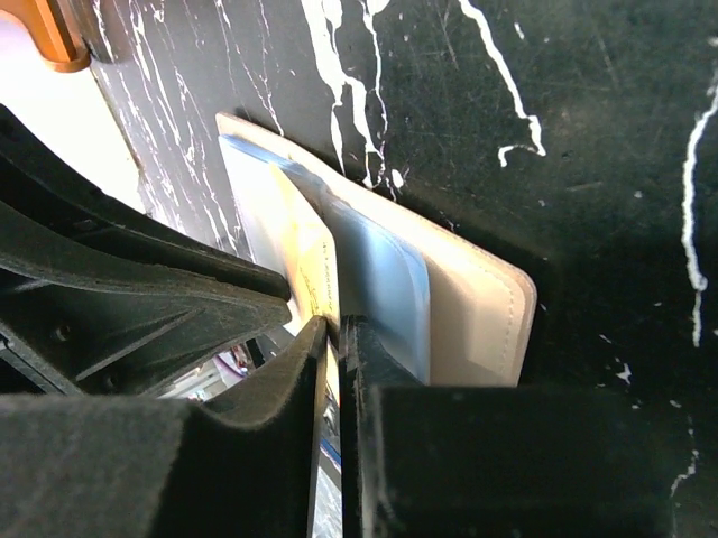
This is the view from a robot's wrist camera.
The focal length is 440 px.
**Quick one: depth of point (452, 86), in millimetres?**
86 millimetres

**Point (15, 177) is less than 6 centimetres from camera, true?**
No

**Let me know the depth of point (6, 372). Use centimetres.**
15.0 centimetres

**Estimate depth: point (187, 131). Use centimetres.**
26.0 centimetres

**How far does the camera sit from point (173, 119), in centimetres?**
27.5 centimetres

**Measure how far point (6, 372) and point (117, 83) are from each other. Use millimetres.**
320 millimetres

